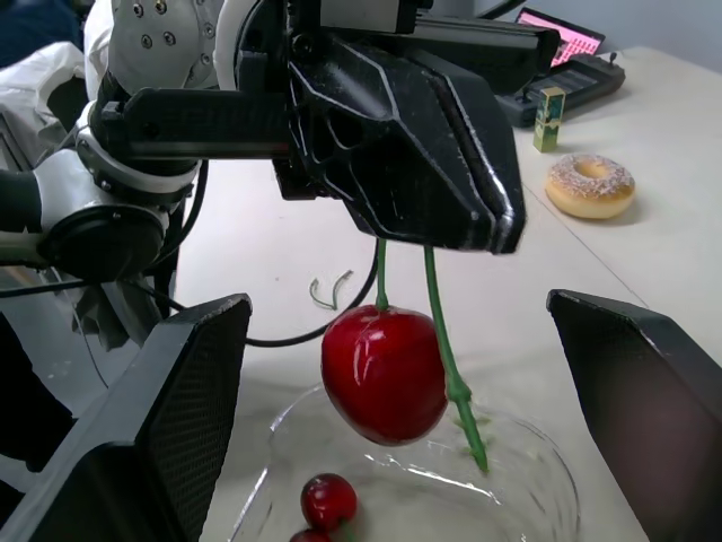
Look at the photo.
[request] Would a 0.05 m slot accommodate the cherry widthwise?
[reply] Yes
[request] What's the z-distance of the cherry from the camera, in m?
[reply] ~0.089 m
